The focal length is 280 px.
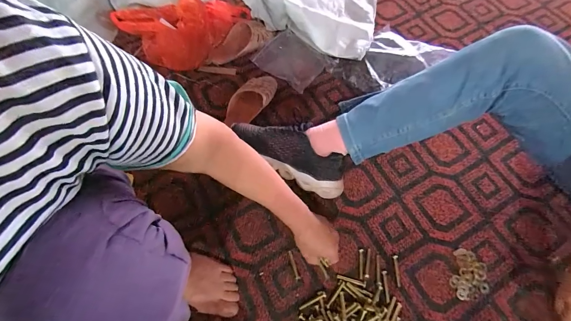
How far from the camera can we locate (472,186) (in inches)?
24.00

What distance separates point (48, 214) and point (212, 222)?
0.385 metres

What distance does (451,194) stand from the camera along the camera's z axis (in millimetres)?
601

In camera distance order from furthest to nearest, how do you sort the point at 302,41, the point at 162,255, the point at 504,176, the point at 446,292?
the point at 302,41, the point at 504,176, the point at 446,292, the point at 162,255

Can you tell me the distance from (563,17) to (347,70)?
722mm

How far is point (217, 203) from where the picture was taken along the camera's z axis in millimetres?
606

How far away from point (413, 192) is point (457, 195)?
93 millimetres

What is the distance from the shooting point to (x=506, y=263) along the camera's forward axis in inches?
21.19

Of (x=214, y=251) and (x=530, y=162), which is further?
(x=530, y=162)

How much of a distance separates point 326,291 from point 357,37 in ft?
1.901

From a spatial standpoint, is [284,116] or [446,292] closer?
[446,292]

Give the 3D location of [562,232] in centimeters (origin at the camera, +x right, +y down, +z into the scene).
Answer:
(56.0, 14.5, 56.7)

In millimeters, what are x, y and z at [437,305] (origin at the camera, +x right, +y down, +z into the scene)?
(273, 261, 504)

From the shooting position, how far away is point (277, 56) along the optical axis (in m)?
0.777

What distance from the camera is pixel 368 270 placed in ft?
1.724

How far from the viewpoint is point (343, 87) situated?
2.367 feet

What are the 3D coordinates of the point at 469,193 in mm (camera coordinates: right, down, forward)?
(395, 71, 603)

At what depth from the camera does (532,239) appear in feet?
1.827

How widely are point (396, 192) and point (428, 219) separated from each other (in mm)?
80

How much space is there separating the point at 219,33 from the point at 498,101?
664mm

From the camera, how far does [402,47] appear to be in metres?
0.672

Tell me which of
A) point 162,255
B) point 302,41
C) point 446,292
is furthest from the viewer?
point 302,41
